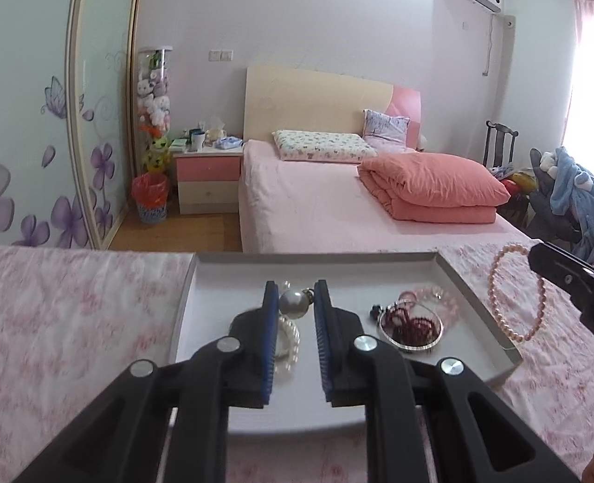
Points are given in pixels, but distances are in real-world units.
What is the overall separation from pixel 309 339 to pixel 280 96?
1.997m

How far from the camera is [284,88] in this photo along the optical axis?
6.147 ft

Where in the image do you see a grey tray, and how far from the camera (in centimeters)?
(459,283), 32.5 centimeters

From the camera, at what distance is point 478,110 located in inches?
92.56

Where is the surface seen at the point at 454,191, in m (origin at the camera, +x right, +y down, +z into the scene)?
(0.717, -0.216, 1.146)

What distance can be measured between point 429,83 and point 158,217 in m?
2.522

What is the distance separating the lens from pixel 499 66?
6.890 feet

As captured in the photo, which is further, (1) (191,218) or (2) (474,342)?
(1) (191,218)

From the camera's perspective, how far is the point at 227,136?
2.025 metres

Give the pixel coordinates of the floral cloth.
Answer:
(42,312)

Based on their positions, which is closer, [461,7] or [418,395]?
[418,395]

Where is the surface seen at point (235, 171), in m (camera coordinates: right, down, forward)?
(-0.412, -0.466, 1.837)

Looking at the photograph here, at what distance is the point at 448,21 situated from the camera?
5.854 ft

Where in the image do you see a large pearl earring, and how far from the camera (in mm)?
[292,303], 128 mm

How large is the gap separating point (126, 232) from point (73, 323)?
168.1cm

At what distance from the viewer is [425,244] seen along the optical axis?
1.076 metres

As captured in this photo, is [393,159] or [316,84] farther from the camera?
[316,84]

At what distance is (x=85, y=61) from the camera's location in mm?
925

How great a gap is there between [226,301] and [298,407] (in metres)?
0.142

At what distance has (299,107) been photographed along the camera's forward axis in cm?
196.4
